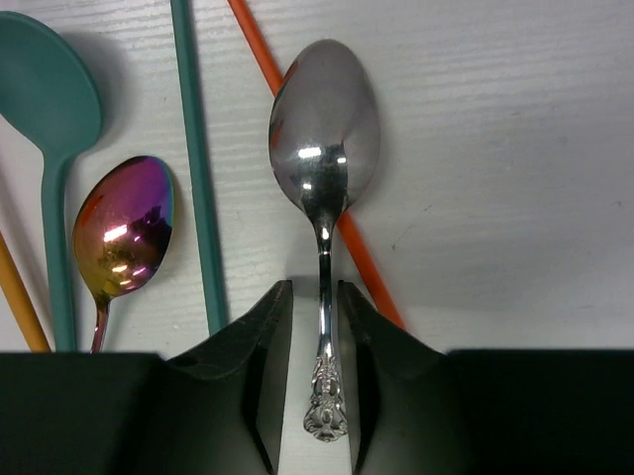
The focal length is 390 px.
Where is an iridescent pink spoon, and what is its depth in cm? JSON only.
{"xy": [122, 232], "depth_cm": 13.8}
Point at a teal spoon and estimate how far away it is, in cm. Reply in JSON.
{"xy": [50, 96], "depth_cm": 12.1}
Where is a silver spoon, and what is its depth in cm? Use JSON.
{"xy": [324, 131], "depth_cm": 11.9}
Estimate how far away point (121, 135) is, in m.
0.138
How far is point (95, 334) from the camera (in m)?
0.163
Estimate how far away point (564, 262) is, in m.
0.138
